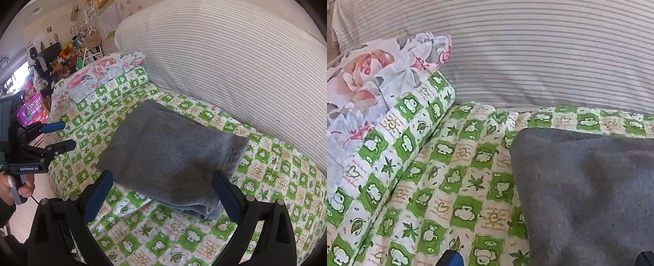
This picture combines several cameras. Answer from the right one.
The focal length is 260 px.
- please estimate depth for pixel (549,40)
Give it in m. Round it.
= 0.40
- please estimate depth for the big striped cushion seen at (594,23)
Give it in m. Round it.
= 0.36
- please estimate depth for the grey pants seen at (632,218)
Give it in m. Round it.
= 0.21
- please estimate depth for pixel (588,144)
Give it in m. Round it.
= 0.29
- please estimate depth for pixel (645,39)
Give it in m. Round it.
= 0.35
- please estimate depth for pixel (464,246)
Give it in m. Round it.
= 0.26
